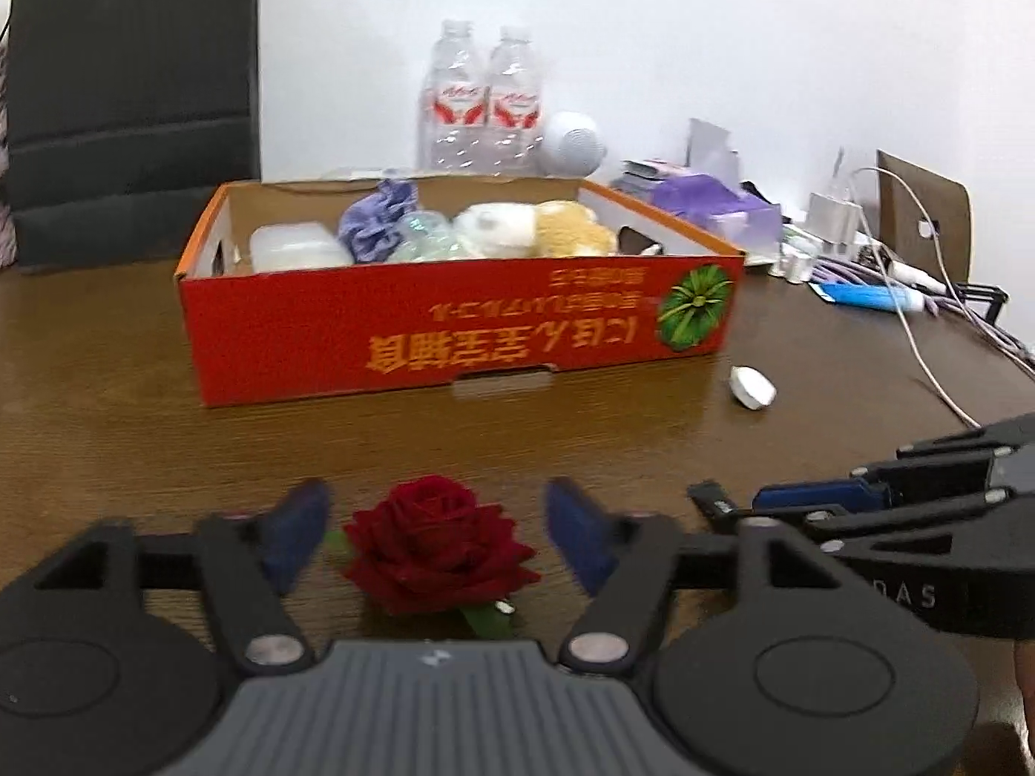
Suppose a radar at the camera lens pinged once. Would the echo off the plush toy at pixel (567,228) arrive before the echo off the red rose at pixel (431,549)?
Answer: no
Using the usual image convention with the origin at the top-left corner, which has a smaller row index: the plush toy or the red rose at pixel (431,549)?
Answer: the plush toy
